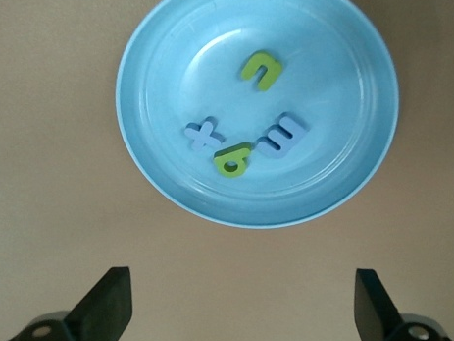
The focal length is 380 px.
1. is the blue plate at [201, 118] left of the jaws
Yep.
2. How deep is the blue plate relative to the fingertips, in the gripper's pointing direction? Use meters.
0.138 meters.
3. How far do you have to raise or lower the gripper, in its own frame, to point straight at the blue plate? Use meters.
Approximately 0.072 meters up.
